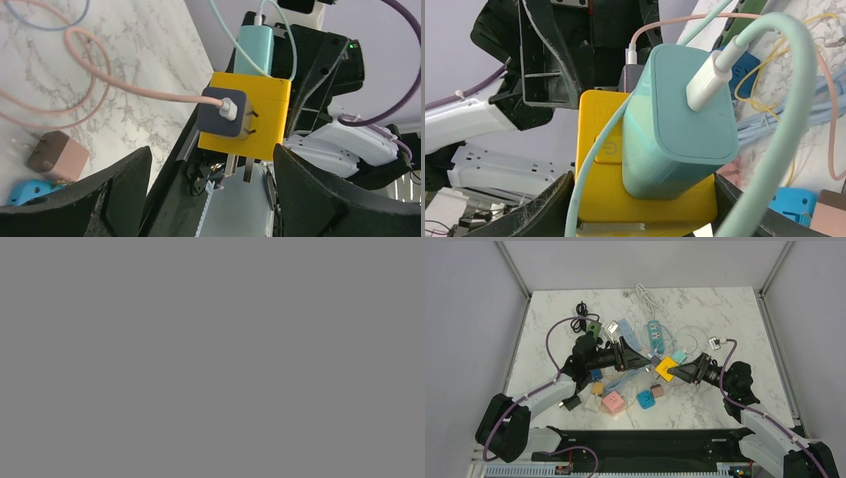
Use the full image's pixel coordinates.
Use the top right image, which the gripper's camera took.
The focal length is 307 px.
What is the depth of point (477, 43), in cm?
32.6
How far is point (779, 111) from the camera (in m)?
0.365
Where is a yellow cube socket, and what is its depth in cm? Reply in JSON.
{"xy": [599, 161], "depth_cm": 12.1}
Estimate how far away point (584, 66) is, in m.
0.268
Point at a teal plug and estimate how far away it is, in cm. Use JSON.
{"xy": [678, 121], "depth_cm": 8.9}
